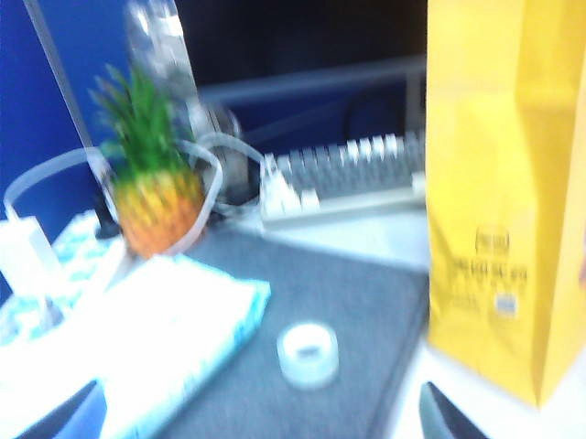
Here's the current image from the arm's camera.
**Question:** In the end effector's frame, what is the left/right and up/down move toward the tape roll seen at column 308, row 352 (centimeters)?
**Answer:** right 1.3 and down 15.9

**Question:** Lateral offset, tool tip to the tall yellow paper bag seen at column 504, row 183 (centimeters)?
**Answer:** right 12.5

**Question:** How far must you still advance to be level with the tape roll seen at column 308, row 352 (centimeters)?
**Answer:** 16.1

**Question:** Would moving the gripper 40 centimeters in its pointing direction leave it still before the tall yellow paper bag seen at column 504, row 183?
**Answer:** no

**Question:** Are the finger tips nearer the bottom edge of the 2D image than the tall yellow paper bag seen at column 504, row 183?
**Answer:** yes

